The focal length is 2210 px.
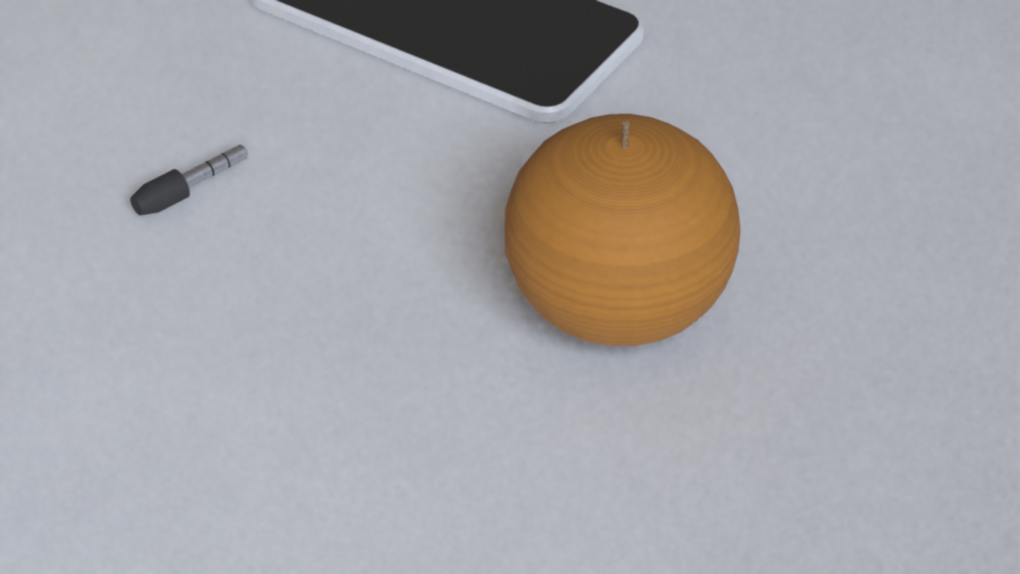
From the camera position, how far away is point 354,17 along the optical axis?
0.922 m

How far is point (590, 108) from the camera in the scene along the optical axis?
2.922 feet

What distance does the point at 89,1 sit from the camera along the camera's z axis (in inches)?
37.21

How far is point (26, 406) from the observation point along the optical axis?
0.772 meters

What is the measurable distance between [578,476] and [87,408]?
0.570 feet

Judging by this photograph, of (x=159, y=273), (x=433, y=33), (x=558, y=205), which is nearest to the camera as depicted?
(x=558, y=205)

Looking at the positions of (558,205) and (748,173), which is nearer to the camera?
(558,205)

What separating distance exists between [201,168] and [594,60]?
0.168 m

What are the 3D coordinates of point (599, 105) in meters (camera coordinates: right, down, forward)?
(0.036, -0.073, 0.892)

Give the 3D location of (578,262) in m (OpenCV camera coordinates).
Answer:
(0.023, -0.008, 0.743)

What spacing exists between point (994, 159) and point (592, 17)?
0.177 m

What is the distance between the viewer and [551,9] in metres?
0.925

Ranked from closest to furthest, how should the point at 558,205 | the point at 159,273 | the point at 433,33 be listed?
the point at 558,205, the point at 159,273, the point at 433,33

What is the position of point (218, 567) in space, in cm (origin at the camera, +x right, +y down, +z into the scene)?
(-9.5, 9.1, 71.9)

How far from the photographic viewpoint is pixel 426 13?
0.924m

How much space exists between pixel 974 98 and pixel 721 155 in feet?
0.362

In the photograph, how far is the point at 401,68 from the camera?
91.0cm

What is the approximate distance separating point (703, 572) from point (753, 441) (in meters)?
0.061

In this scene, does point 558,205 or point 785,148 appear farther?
point 785,148

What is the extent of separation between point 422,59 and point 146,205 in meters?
0.136

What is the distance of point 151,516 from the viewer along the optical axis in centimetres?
73.5

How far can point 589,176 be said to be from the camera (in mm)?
746
